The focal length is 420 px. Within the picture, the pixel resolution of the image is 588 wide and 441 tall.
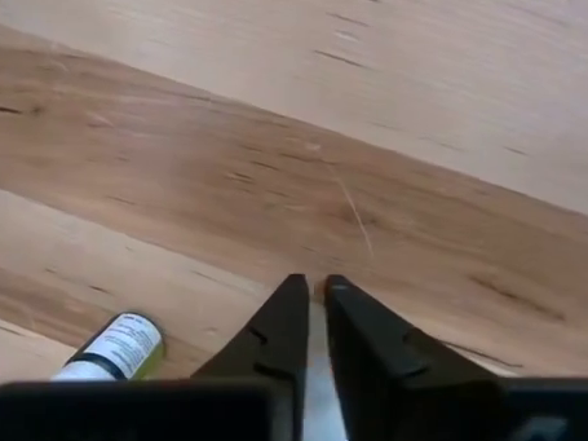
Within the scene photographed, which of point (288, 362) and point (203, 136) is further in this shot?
point (203, 136)

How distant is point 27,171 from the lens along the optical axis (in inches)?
4.36

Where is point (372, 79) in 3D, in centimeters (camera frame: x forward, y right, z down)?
(9.1, 1.7, -3.0)

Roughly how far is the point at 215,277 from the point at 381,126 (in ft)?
0.188

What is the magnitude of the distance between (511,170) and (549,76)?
2.0 cm

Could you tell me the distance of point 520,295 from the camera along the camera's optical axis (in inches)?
3.95

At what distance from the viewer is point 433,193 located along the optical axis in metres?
0.096

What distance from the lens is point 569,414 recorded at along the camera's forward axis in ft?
0.121

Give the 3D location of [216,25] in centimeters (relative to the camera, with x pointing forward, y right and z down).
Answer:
(9.2, -1.7, -4.3)

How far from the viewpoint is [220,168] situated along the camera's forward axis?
0.102 m

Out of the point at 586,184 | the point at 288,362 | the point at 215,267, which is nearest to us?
the point at 288,362

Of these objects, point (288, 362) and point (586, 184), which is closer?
point (288, 362)

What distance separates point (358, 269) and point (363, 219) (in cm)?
1.3

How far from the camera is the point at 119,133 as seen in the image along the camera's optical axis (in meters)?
0.104

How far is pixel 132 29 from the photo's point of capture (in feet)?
0.312

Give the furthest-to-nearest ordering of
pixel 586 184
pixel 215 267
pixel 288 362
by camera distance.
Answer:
pixel 215 267, pixel 586 184, pixel 288 362

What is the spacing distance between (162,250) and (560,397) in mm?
96

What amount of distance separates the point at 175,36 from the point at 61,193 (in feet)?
0.173

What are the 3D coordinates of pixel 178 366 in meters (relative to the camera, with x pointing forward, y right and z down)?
(0.123, -0.034, 0.043)

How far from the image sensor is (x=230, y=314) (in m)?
0.115

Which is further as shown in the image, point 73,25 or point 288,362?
point 73,25

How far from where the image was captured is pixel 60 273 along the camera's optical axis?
0.119 meters

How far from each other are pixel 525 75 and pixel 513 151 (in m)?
0.016
